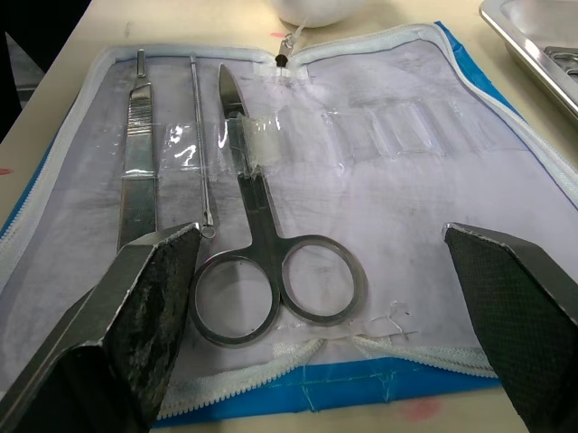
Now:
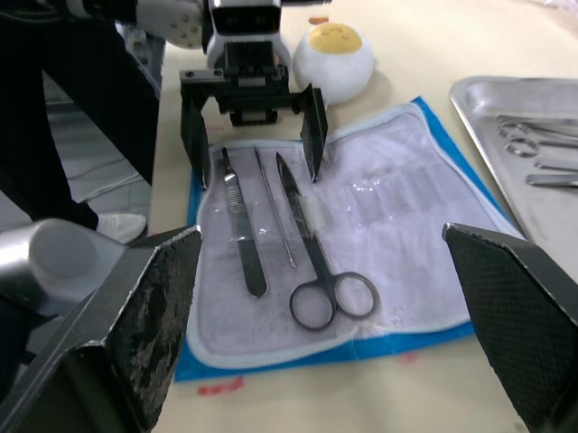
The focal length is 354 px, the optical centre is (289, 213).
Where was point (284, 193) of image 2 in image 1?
[221, 114]
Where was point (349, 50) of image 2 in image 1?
out of view
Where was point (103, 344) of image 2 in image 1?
on the gripper
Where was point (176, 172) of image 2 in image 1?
[62, 84]
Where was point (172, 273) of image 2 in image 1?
on the gripper
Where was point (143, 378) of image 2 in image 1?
on the gripper
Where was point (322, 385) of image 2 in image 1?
out of view
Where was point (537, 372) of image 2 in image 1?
on the gripper
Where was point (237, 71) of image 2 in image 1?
out of view
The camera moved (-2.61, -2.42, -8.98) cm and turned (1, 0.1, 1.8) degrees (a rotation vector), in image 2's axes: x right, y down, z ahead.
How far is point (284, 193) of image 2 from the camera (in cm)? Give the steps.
In image 1: (221, 114)
Lens distortion: small
Corrected for the turn = (221, 114) rotated by (-1, -0.1, -1.8) degrees = (218, 123)
Parallax in y = 123 − 193 = -70 px
Pixels from centre = 123 − 213 = -90 px
Depth = (focal length × move down − pixels from centre × move ahead) ÷ parallax = (354 × (-2.42) − (-90) × (-8.98)) ÷ (-70) = (-856.68 − 808.2) ÷ (-70) = -1664.88 ÷ (-70) = 23.8 cm
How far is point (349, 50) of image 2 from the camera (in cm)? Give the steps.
In image 1: out of view, so can't triangulate
Depth ≈ 29.8 cm
